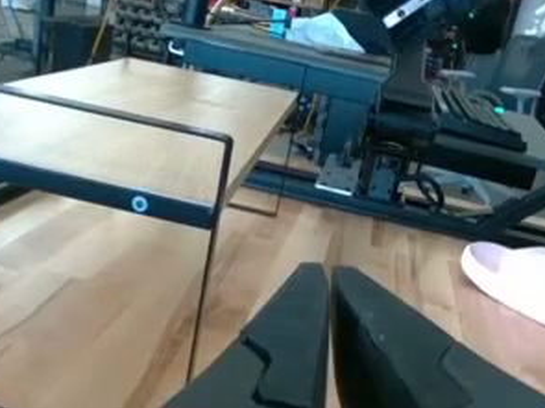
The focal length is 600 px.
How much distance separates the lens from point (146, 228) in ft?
1.935

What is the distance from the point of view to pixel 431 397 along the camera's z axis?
61 mm

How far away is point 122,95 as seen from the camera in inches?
19.61

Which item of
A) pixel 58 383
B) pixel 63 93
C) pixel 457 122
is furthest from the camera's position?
pixel 457 122

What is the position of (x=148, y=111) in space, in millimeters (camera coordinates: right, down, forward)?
(-96, -72, 464)

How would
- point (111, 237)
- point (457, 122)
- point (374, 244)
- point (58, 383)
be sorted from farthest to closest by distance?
point (457, 122) > point (374, 244) > point (111, 237) > point (58, 383)

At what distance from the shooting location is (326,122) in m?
0.972

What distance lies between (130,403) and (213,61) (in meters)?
0.792

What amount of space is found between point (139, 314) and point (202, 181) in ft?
0.641

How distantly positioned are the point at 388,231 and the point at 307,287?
631mm

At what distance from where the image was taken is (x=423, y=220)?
2.474ft

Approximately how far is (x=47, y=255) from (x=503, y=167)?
0.582 m

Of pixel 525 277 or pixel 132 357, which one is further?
pixel 525 277

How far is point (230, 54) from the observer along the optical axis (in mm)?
1054

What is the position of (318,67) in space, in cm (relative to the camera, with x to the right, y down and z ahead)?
(7.8, -23.0, 100.0)

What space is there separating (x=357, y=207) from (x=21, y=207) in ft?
1.317

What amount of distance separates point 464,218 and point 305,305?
72.5 cm

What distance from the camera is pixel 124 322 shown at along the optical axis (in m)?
0.450

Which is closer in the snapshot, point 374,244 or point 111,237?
point 111,237

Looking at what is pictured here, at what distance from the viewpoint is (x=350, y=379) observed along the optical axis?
0.289ft

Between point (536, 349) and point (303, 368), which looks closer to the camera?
point (303, 368)

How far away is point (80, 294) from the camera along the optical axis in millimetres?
473

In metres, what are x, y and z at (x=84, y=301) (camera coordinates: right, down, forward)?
(-0.146, 0.076, 0.466)
